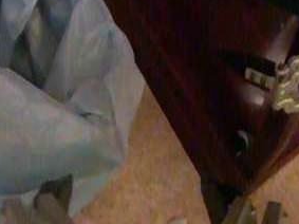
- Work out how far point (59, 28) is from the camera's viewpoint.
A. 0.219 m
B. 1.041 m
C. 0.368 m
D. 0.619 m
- C.
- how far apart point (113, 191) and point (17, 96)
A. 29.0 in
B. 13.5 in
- B.
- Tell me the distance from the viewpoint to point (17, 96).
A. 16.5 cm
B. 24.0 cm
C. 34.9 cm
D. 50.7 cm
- B.
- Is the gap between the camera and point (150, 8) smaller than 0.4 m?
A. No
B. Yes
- A.
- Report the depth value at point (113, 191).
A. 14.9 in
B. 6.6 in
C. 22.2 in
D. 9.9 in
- C.
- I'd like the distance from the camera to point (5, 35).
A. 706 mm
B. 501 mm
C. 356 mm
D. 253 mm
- C.
